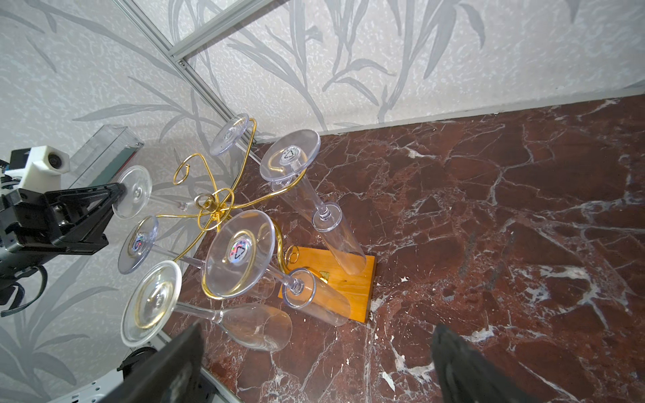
Q: Give me the difference in range between the spot at pixel x=323, y=58 and the spot at pixel x=525, y=359, the first being farther. [cm]
A: 29.1 cm
Q: Checking: how far is the spot at pixel x=422, y=99 from my camera right now, in cm?
A: 60.1 cm
Q: What's the depth to the spot at pixel x=575, y=289, in cm?
A: 32.3 cm
